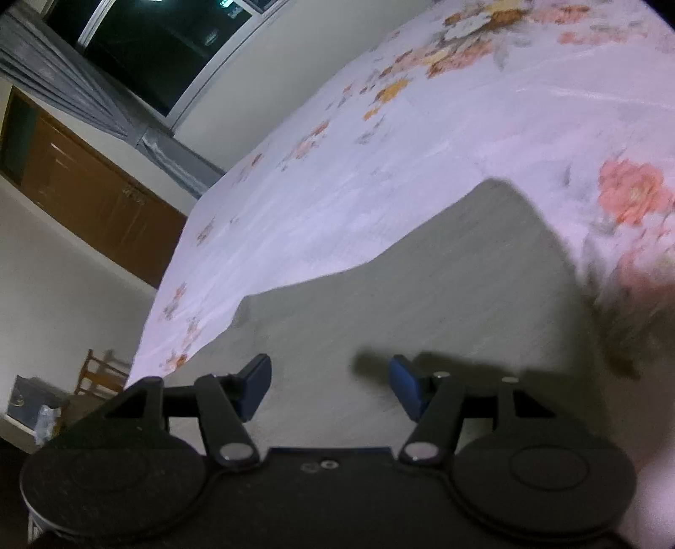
Estimate the camera's range to the point at (424, 82). Report lengths in meters. No need to be exact.
Answer:
0.38 m
Estimate the camera's range to the point at (313, 181). Report lengths in meters. No need to be exact.
Answer:
0.45 m
Estimate the camera's range to the point at (309, 165). Report lengths in meters. No need to be exact.
Answer:
0.52 m
Estimate the camera's range to the point at (355, 353). Report lengths in meters. No need to be exact.
Answer:
0.21 m
